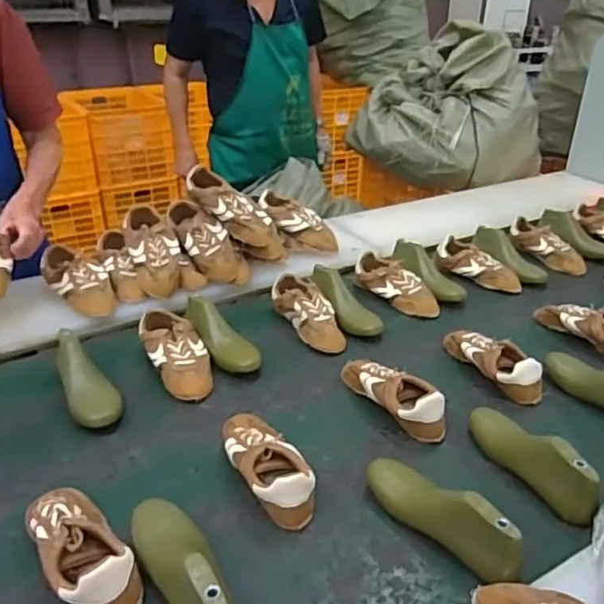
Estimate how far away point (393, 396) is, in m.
0.981
